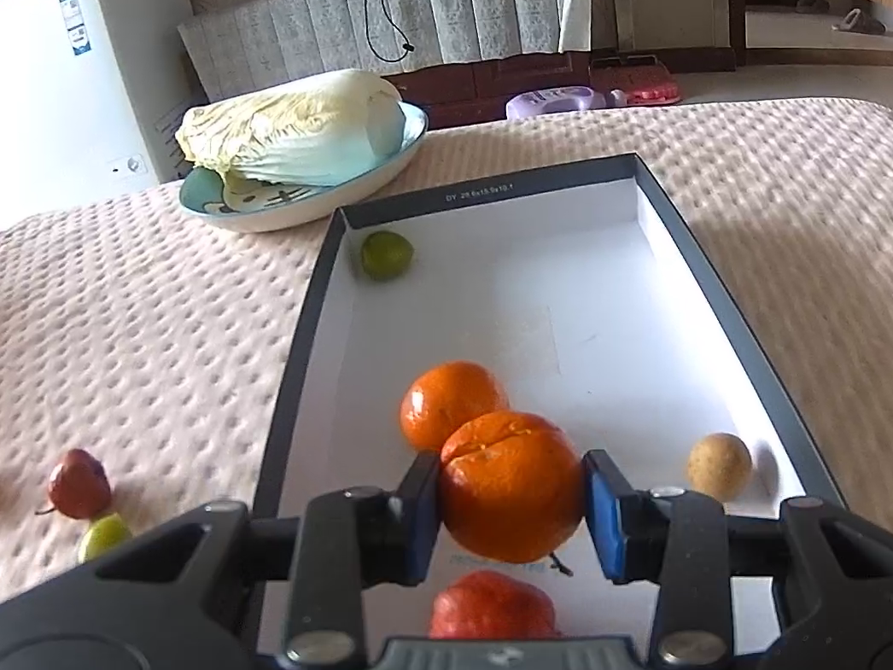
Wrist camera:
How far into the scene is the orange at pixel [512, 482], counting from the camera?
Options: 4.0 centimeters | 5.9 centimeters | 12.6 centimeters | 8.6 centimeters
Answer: 12.6 centimeters
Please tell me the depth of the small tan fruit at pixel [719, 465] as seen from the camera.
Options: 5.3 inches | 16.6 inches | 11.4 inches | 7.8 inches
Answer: 7.8 inches
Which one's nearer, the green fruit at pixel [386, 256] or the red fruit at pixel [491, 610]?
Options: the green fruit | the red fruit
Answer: the red fruit
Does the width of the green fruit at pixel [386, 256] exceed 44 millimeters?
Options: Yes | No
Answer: No
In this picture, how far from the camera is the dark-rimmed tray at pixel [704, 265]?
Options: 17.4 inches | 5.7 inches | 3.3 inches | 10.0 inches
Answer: 10.0 inches
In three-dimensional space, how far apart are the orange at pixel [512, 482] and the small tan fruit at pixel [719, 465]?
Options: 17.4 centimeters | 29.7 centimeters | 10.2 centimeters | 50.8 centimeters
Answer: 10.2 centimeters
